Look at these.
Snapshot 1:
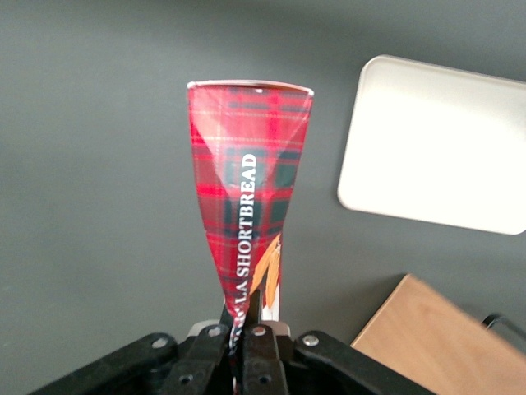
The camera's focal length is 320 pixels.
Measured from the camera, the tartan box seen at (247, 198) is 106 millimeters away.
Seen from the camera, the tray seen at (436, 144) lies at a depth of 570 millimeters.
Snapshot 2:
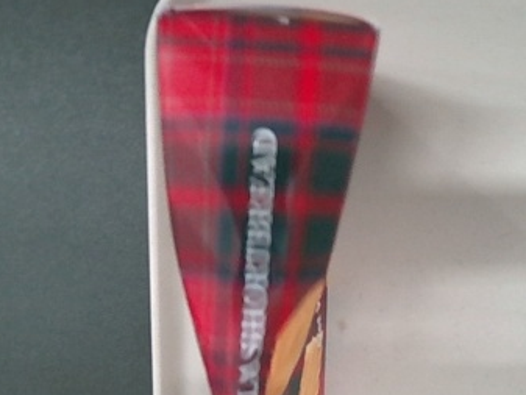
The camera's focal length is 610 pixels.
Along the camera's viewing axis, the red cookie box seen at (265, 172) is 109 millimeters out.
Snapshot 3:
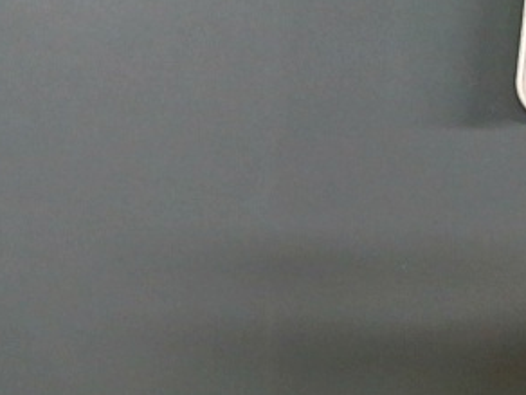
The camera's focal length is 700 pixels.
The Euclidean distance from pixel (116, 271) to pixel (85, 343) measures 72 millimeters.
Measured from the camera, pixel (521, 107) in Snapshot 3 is 597 millimeters away.
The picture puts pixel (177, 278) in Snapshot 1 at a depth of 591 millimeters.
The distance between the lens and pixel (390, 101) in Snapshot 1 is 554 millimeters.
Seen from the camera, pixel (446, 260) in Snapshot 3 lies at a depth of 615 millimeters.
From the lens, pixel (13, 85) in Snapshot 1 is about 525 millimeters away.
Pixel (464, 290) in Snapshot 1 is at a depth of 619 millimeters.
